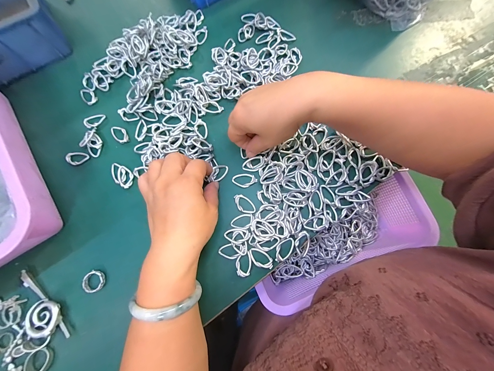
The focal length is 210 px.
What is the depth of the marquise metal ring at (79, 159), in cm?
29.6
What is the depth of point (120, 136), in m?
0.303
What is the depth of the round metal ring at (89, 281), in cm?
25.5
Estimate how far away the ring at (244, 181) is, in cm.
28.5
